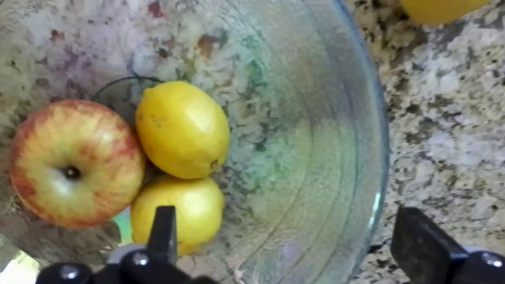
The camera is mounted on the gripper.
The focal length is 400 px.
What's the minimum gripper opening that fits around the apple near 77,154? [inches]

around 3.1 inches

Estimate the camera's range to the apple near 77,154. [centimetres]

around 23.2 centimetres

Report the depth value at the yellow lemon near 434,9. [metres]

around 0.222 metres

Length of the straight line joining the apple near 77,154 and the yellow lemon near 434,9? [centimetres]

around 21.7 centimetres

